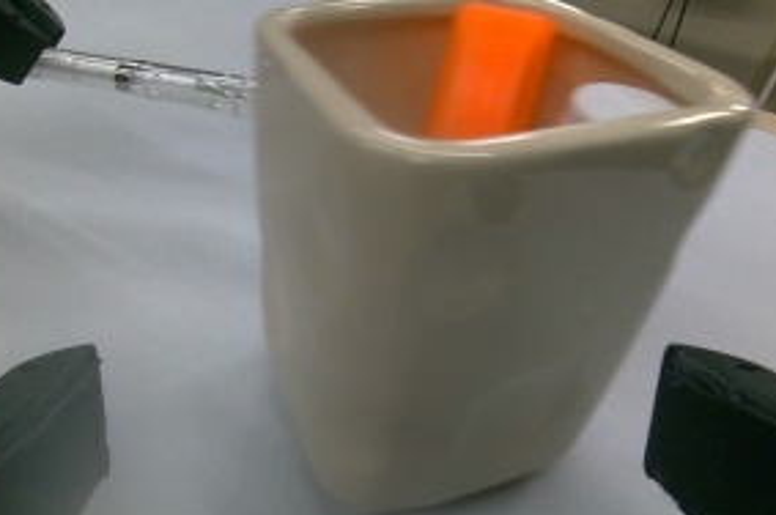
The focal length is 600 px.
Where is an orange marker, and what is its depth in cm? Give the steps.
Position in the image: (500, 47)
Opposite edges: (442, 64), (540, 89)
Apparent span = sqrt((540 - 442)^2 + (89 - 64)^2) = 101 px
Actual span: about 2.4 cm
Depth = focal length * actual span / apparent span = 600 * 2.4 / 101 = 14.3 cm
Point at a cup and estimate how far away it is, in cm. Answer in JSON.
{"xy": [467, 256], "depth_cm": 9.8}
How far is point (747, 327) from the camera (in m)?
0.225
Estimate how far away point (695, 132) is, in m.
0.098
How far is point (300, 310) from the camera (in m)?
0.133
